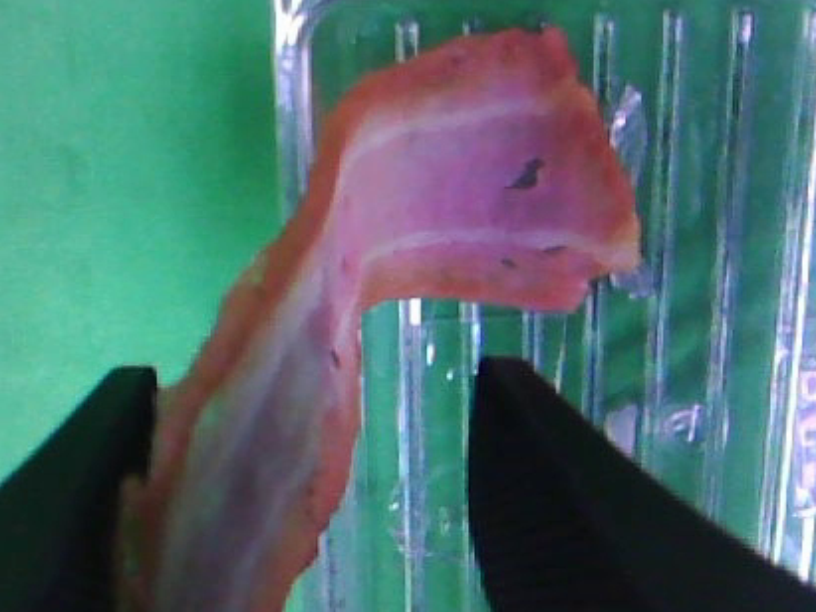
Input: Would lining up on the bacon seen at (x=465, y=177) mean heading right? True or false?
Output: true
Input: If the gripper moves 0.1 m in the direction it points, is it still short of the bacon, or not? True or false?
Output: false
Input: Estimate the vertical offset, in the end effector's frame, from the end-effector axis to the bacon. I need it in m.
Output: up 0.012 m
